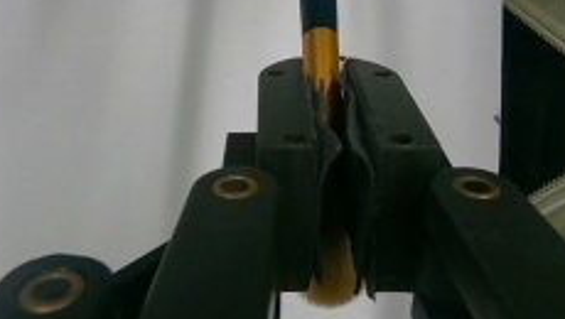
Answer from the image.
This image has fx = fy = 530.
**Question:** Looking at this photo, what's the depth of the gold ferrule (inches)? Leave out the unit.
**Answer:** 4.0

